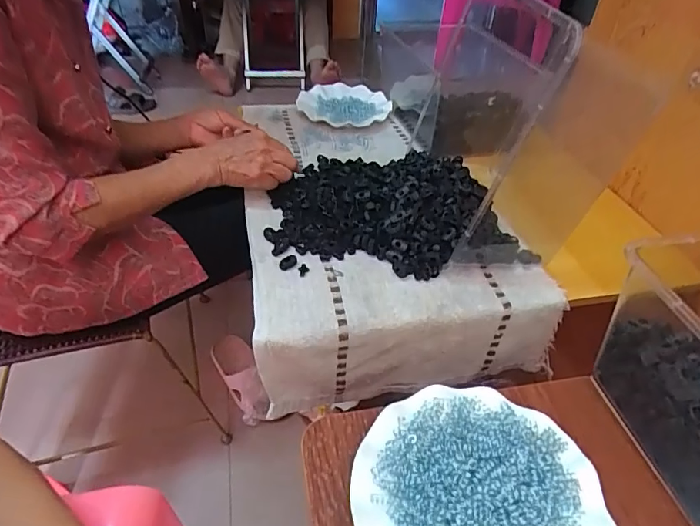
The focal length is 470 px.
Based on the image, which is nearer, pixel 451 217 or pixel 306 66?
pixel 451 217

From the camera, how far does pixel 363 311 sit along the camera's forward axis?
1.743 feet

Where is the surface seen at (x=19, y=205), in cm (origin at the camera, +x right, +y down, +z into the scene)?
(-35.7, -6.2, 50.4)

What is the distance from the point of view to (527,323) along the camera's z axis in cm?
56.8

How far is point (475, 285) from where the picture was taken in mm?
570

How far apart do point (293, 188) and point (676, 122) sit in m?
0.54

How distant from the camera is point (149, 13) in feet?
6.63

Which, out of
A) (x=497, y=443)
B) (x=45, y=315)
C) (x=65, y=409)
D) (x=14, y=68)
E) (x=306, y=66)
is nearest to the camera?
(x=497, y=443)

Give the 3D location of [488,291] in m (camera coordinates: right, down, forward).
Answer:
(0.169, 0.034, 0.569)

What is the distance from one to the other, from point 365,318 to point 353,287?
0.05 meters

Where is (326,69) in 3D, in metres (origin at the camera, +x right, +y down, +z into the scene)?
(-0.088, -0.715, 1.726)

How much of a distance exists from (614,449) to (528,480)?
0.11 metres

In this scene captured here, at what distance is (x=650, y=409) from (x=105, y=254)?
0.65 meters

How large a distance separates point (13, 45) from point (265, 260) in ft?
1.12

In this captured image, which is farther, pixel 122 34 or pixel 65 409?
pixel 122 34

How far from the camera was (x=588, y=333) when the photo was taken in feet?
1.91

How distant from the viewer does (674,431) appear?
359 mm

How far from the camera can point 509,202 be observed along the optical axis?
2.868ft

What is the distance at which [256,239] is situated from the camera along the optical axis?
0.61 meters

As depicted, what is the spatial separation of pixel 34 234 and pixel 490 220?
0.55 meters

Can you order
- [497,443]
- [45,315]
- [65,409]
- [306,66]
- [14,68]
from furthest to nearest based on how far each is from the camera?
[306,66] > [65,409] > [45,315] > [14,68] > [497,443]

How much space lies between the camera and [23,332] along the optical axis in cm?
63.9

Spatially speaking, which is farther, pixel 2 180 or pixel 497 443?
pixel 2 180
